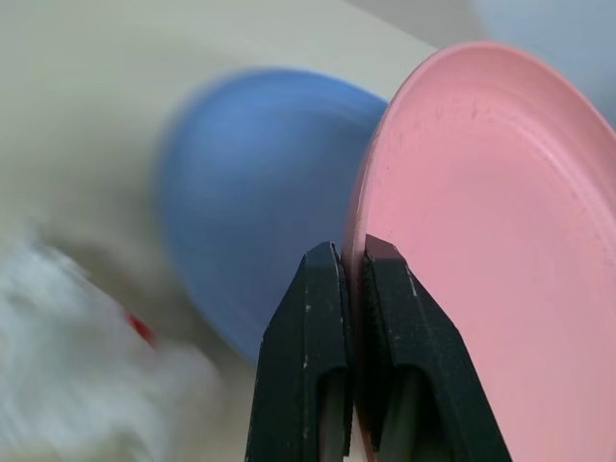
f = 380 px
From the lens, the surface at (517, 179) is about 7.0in away.
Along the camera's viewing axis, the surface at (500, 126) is 6.8in out.
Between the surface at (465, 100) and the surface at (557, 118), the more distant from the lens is the surface at (557, 118).
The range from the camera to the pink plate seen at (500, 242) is 6.2in.
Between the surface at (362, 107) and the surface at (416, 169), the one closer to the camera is the surface at (416, 169).
